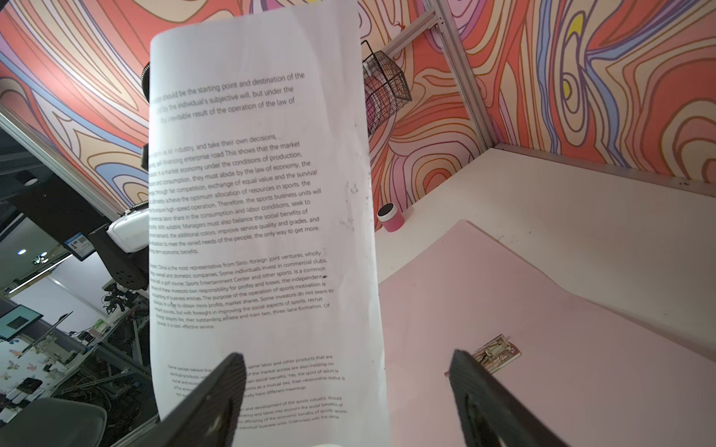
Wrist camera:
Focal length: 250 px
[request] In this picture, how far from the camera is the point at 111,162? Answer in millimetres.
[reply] About 679 mm
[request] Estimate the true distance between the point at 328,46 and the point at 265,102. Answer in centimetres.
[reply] About 4.2 cm
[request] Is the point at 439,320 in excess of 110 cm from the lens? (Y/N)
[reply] N
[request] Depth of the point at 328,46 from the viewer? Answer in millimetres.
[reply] About 127 mm
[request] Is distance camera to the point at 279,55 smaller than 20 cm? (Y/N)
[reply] Y
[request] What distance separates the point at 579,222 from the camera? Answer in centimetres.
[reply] About 41.2 cm
